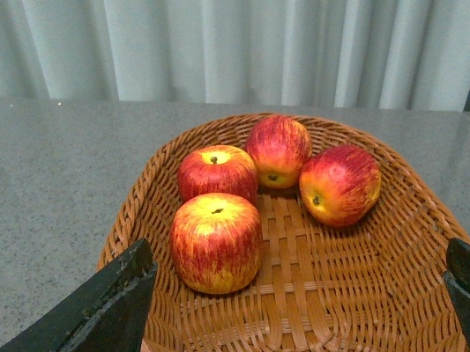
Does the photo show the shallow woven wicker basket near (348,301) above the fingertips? no
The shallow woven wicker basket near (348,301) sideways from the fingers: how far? 2.1 inches to the right
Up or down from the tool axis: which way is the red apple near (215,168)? down
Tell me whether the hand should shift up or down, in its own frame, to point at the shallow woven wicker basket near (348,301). down
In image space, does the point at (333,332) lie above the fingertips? no
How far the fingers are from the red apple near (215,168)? about 8.0 inches
